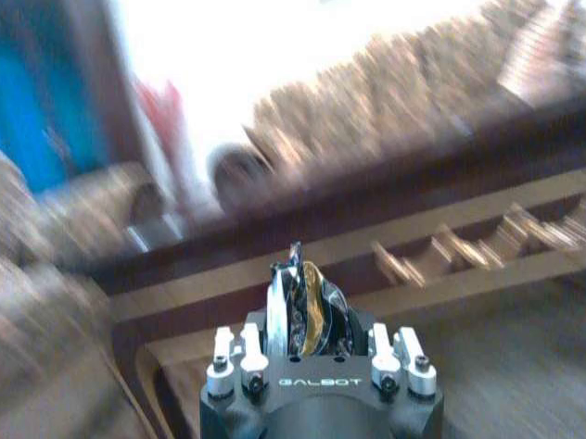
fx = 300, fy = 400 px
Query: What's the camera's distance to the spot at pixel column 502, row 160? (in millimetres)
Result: 379
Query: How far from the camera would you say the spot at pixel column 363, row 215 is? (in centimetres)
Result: 41.9
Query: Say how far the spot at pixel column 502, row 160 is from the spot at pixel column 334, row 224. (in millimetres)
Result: 223
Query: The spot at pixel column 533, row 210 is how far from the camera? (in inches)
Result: 15.1
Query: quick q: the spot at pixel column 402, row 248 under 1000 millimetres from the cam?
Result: Yes.
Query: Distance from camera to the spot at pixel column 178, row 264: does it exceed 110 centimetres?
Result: No.
